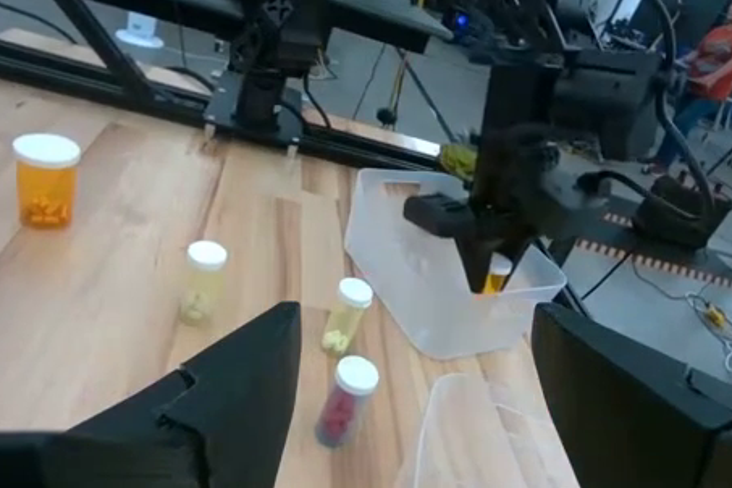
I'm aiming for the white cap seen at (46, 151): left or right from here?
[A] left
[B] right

A

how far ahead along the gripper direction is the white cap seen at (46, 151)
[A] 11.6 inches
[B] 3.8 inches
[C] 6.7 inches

A

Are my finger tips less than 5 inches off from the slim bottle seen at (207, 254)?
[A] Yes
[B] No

B

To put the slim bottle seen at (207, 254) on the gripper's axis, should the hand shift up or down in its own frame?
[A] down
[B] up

A

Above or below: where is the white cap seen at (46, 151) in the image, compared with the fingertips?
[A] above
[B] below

A

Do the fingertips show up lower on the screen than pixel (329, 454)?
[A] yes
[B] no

B

